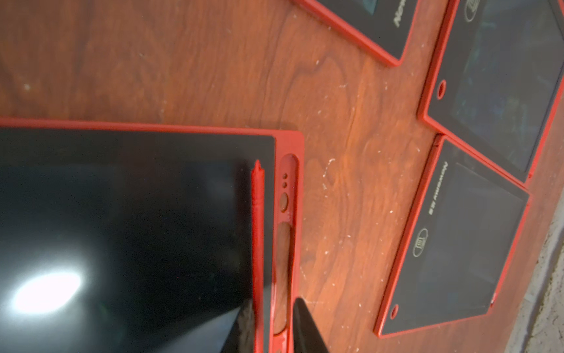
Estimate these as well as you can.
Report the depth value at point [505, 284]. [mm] 281mm.
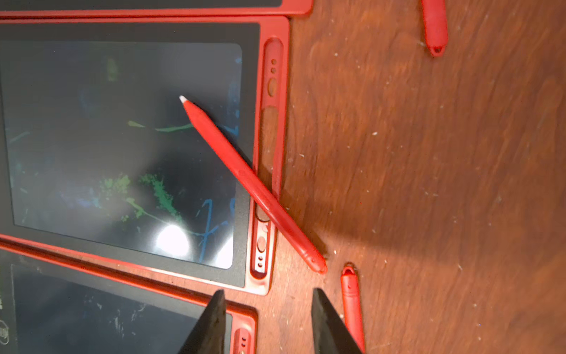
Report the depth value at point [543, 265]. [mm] 118mm.
